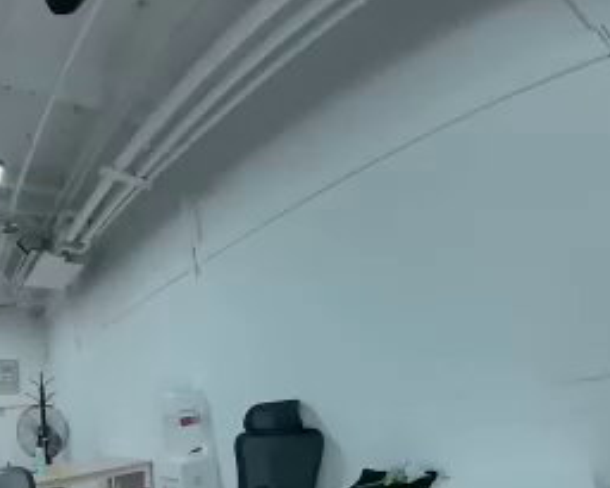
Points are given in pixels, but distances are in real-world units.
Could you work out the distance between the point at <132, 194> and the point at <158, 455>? 2.08 metres
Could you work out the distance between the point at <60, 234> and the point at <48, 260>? 0.47 metres
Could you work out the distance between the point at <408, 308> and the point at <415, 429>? 0.50 metres
